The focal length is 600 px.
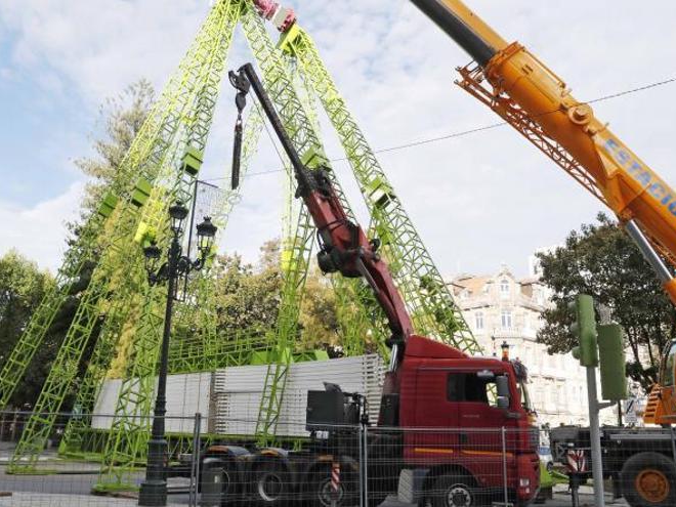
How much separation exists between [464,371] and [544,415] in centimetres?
5312

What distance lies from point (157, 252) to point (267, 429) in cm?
573

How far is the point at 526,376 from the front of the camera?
10862 millimetres

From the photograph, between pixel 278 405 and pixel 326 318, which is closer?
pixel 278 405

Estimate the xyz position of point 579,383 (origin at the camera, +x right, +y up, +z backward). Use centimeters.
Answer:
(2557, -1380, -6382)

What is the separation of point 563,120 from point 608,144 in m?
0.96

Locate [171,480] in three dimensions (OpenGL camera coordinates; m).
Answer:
(-4.24, -5.79, -15.27)

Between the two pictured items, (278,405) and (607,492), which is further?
(278,405)

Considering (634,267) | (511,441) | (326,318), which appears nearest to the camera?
(511,441)

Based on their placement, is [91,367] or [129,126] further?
[129,126]

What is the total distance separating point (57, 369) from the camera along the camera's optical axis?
20.5 meters

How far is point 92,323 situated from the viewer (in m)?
21.7

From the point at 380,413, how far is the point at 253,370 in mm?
10133

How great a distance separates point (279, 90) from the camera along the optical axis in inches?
928

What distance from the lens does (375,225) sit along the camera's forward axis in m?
23.0

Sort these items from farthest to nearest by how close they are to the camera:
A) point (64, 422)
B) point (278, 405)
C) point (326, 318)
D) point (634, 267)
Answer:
point (326, 318), point (64, 422), point (634, 267), point (278, 405)

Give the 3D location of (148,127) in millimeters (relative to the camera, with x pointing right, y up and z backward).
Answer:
(-8436, 5592, -26613)

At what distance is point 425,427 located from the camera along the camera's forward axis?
1021 cm

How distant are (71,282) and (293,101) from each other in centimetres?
1064

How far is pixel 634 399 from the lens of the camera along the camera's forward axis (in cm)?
2223

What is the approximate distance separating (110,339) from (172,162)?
8.43 metres

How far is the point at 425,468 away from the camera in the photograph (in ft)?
32.9

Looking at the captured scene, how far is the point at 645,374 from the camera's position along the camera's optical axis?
22999 millimetres
